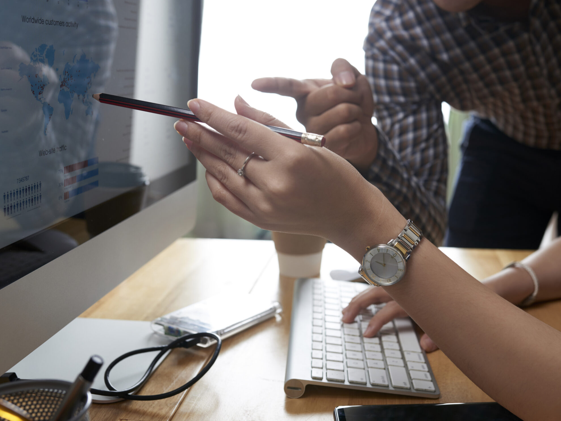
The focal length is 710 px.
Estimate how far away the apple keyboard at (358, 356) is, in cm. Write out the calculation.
Edge pixels: (284, 389), (439, 389)
Actual span ≈ 16.3 cm
Span in pixels = 439 - 284 = 155 px
Depth = focal length * actual span / span in pixels = 710 * 16.3 / 155 = 74.7 cm
